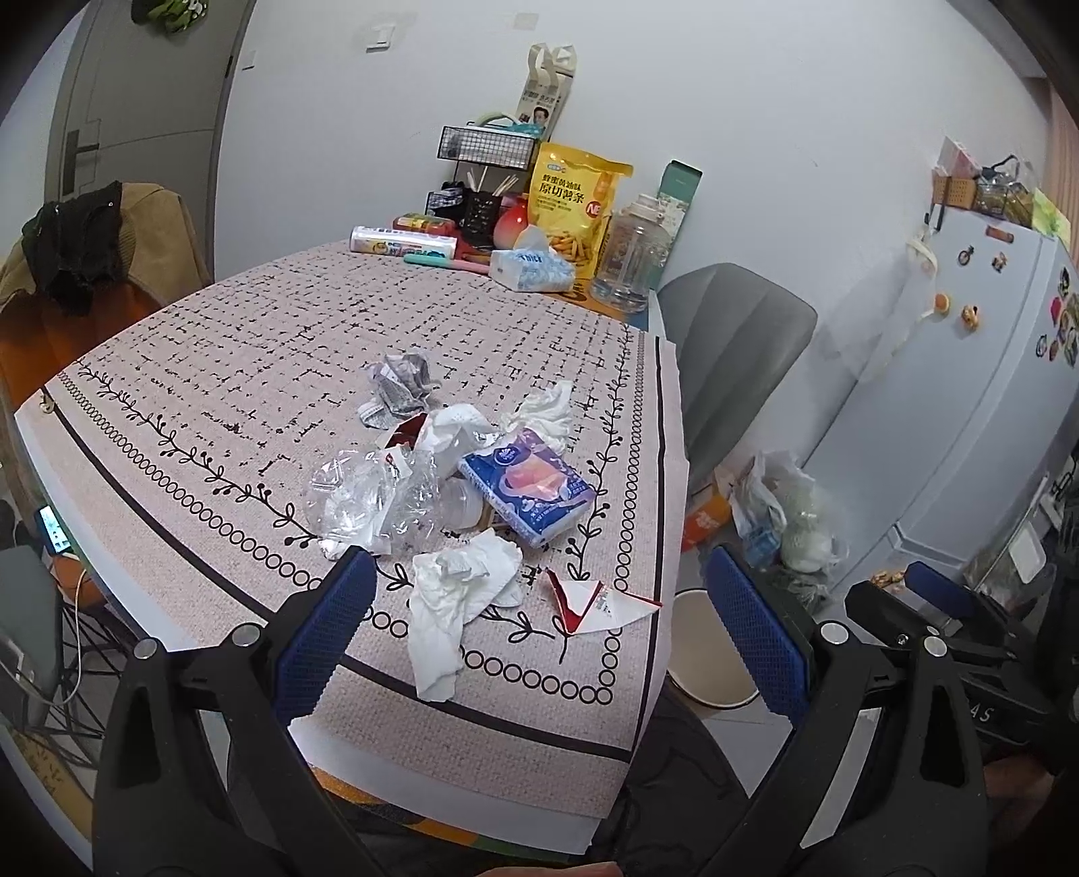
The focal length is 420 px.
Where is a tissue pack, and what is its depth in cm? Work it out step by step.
Location: (530, 485)
Edges: (493, 447), (569, 525)
Apparent size = √((569 - 493)² + (525 - 447)²) = 109 px
Physical size ≈ 6.8 cm
Depth = focal length × physical size / apparent size = 420 × 6.8 / 109 = 26.2 cm
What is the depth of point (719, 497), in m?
1.163
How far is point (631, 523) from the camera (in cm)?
31.3
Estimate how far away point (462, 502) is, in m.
0.248
